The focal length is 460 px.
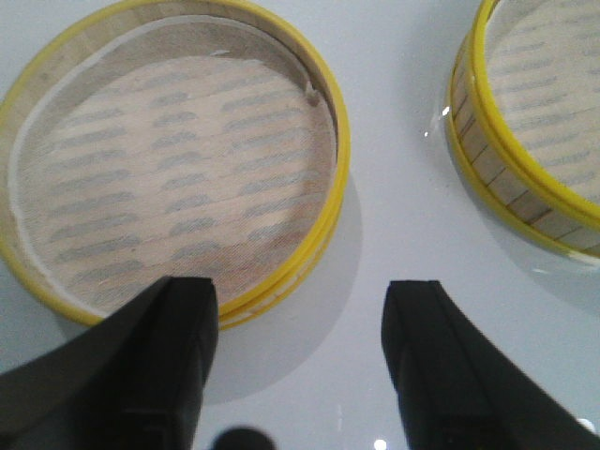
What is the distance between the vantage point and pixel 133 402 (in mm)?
77

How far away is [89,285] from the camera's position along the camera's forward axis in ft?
0.958

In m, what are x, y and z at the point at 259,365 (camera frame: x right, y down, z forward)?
(-0.027, 0.104, 0.297)

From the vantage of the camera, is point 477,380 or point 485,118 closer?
point 477,380

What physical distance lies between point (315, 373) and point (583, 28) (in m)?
0.301

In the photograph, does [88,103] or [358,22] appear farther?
[358,22]

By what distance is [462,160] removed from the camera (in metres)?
0.319

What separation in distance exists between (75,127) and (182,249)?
0.392 ft

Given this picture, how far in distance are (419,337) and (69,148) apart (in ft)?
0.989

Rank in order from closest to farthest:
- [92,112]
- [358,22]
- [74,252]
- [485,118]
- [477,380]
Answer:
1. [477,380]
2. [485,118]
3. [74,252]
4. [92,112]
5. [358,22]

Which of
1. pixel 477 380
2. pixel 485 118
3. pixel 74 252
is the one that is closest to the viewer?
pixel 477 380

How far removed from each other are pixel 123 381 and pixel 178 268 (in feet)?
0.722

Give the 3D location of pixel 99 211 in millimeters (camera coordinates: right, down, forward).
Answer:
(-135, 5, 310)

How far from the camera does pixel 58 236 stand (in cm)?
30.3

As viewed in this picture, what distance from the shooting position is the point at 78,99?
0.329 metres

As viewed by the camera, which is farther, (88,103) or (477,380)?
(88,103)

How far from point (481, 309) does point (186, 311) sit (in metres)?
0.251

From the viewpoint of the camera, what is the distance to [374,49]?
36.3 centimetres

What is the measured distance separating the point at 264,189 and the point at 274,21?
0.358 feet

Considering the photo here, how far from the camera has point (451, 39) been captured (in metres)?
0.362

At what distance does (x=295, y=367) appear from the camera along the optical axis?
0.296 m

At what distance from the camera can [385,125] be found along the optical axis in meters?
0.344

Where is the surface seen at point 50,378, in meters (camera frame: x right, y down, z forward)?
(-0.038, 0.027, 0.071)
